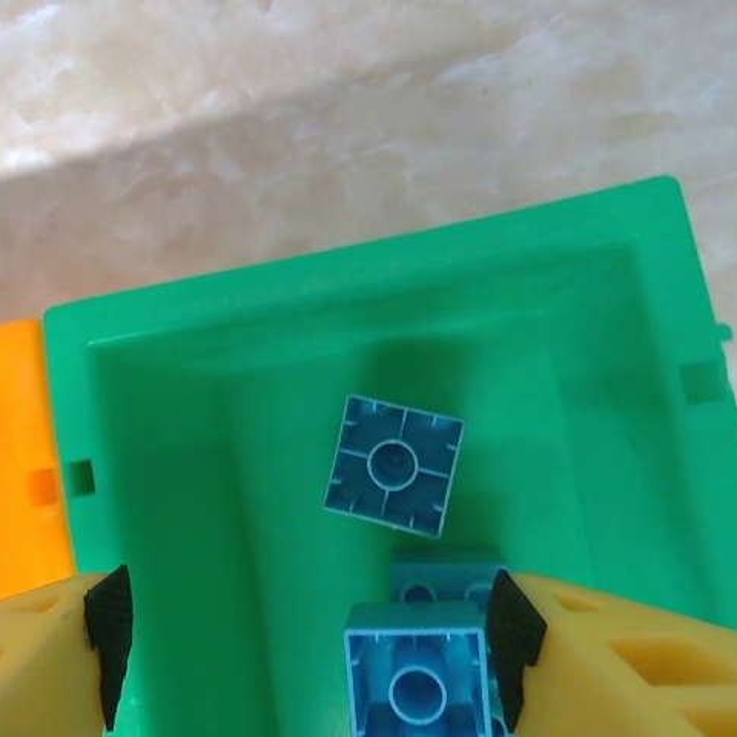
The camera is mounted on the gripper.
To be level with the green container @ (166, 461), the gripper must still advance 5.1 cm.
